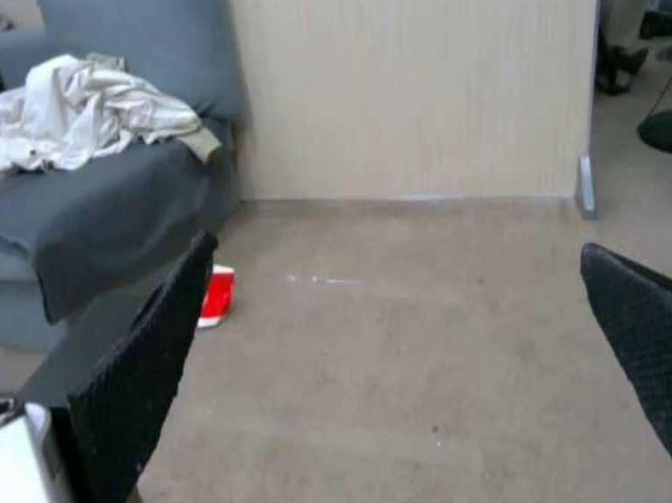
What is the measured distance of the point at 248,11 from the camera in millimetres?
1428

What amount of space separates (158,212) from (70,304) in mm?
287

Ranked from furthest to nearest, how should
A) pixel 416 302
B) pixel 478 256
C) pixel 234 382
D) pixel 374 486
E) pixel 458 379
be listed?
pixel 478 256 → pixel 416 302 → pixel 234 382 → pixel 458 379 → pixel 374 486

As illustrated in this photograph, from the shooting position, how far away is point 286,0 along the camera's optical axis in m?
1.38

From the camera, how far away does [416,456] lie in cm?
70.5

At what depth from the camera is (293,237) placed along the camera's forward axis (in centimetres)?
139.6

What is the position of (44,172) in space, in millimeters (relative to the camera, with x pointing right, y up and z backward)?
(-773, 157, -1214)

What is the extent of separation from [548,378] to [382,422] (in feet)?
1.04

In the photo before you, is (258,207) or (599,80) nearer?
(258,207)

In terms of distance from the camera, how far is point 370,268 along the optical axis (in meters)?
1.18

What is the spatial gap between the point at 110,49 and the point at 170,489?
3.715 ft

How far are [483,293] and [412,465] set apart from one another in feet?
1.42

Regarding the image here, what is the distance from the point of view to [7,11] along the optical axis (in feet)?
5.73

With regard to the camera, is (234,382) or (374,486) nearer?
(374,486)

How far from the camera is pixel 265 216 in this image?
1553 mm

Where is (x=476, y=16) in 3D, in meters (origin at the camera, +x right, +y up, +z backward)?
(0.403, 0.503, -1.218)

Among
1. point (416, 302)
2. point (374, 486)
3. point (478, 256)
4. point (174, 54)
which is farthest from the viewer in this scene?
point (174, 54)

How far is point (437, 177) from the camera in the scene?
1.41 m

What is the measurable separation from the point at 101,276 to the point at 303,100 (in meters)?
0.73

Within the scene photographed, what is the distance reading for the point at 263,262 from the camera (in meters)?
1.31

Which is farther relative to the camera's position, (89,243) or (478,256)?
(478,256)

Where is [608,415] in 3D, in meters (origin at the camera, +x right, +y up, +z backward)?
(0.460, -0.207, -0.691)

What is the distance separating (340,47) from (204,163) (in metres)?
0.50
